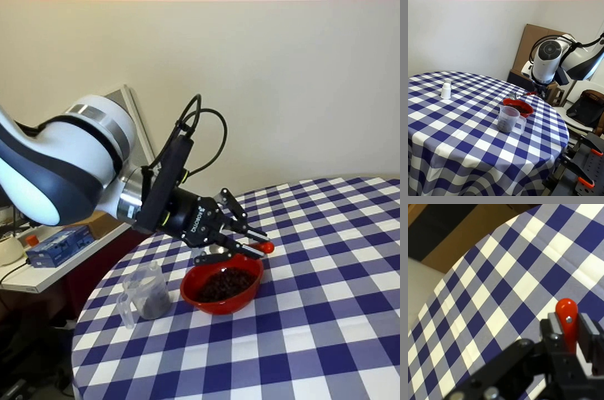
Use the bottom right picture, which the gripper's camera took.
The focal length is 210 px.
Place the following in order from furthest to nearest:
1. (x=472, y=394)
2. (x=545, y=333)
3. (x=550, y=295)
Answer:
(x=550, y=295)
(x=545, y=333)
(x=472, y=394)

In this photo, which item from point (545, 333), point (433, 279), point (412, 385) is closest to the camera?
point (545, 333)

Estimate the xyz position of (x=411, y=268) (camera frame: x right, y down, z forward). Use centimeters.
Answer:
(-41.7, -15.1, 99.4)

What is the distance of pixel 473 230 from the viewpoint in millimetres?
1026

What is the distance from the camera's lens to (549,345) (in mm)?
116

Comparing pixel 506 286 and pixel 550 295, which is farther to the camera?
pixel 506 286

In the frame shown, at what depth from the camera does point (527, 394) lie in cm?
30.5

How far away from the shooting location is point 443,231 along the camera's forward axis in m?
0.985

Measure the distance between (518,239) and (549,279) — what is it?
12.7 cm

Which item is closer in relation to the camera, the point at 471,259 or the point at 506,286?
the point at 506,286

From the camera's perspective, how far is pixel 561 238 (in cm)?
35.0

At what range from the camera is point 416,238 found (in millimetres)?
977

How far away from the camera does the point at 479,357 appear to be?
0.401 metres

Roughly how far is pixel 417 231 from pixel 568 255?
819mm

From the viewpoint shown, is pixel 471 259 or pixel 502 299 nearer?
pixel 502 299

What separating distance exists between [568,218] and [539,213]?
7.5 cm

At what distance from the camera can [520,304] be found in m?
0.370

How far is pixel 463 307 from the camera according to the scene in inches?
19.04

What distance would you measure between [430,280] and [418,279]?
6.2cm

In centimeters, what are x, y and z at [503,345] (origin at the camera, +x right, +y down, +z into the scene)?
(-0.3, 7.6, 36.7)

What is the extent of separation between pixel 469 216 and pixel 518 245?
64.0 centimetres

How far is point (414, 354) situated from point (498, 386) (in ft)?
1.787

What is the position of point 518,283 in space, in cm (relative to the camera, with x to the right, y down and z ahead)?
(2.3, -3.4, 38.9)
